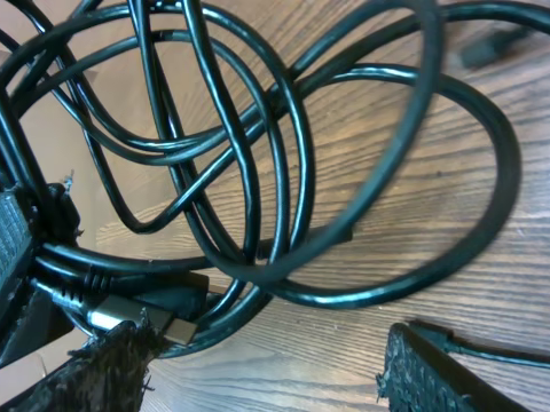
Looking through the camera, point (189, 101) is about 17.7 in away.
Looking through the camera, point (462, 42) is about 7.2 in away.
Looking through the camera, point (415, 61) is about 8.1 in away.
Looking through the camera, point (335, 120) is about 10.0 in away.
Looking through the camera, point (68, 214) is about 4.4 in away.
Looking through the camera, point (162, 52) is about 20.7 in away.
